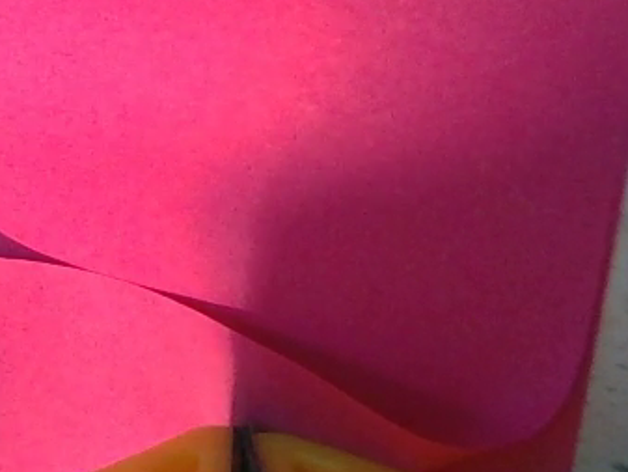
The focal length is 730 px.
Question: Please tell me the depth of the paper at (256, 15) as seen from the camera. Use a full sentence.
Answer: The camera sees the paper at (256, 15) at a depth of 6.9 cm.

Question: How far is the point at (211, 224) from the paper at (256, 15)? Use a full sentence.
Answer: Measured point to point, the point at (211, 224) and the paper at (256, 15) are 2.6 cm apart.

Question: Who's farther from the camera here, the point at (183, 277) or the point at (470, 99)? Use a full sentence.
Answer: Given the point at (183, 277) and the point at (470, 99), the farther one from the lens is the point at (183, 277).

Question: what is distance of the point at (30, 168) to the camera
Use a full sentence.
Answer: The point at (30, 168) sits 9.6 cm from the camera.

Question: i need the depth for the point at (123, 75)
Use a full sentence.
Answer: The point at (123, 75) sits 8.1 cm from the camera.

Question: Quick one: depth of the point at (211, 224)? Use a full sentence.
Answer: The distance between the lens and the point at (211, 224) is 8.4 cm.

